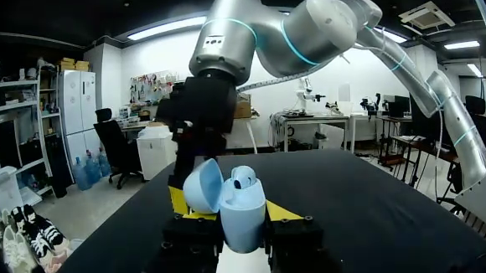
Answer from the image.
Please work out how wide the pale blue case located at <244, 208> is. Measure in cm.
2.4 centimeters.
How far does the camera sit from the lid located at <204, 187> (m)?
0.089 meters.
